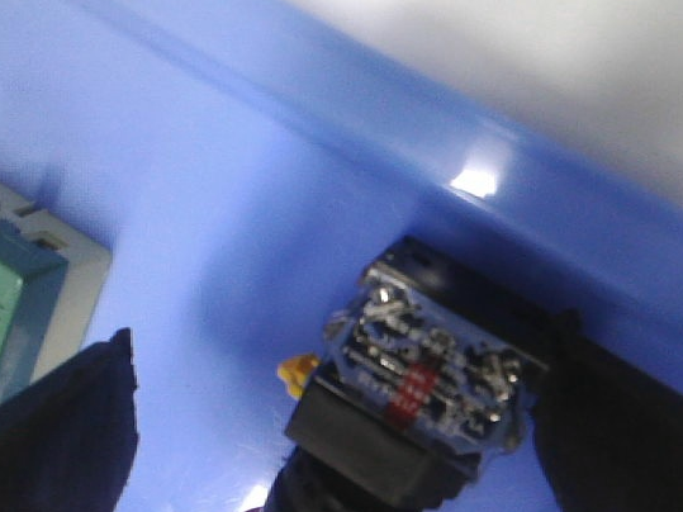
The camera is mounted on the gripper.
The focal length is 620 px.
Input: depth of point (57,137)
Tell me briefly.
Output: Estimated at 15.9 centimeters.
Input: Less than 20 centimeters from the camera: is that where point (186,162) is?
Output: Yep.
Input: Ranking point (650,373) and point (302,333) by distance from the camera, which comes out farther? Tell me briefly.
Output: That's point (302,333).
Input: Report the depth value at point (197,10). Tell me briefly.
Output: I'd estimate 11.0 centimeters.
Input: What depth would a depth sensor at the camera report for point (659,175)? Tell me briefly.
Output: 12.0 centimeters or so.
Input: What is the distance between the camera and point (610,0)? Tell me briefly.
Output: Point (610,0) sits about 11.7 centimeters away.
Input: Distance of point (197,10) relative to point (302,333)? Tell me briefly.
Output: About 7.5 centimeters apart.
